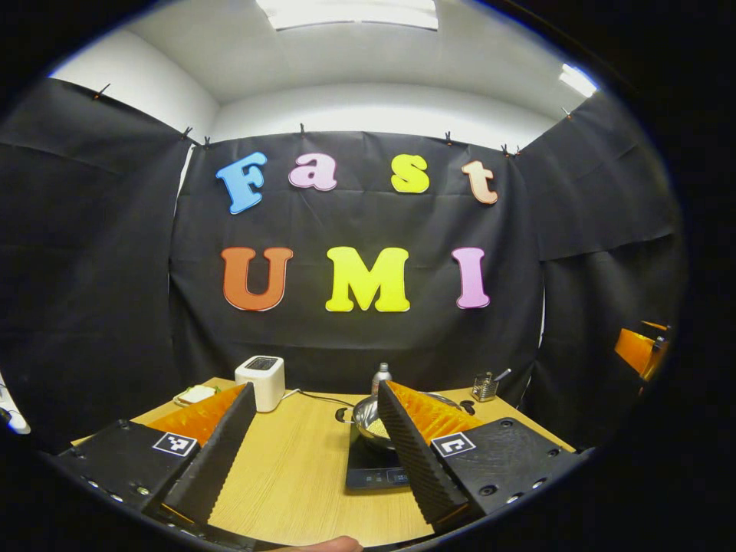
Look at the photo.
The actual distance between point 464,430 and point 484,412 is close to 28.3 inches.
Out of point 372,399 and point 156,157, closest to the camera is point 372,399.
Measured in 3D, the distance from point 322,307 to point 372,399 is 20.3 inches.
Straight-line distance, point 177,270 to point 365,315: 32.5 inches.
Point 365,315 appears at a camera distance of 37.8 inches.
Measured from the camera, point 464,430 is 3.0 inches away.
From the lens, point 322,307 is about 37.0 inches away.
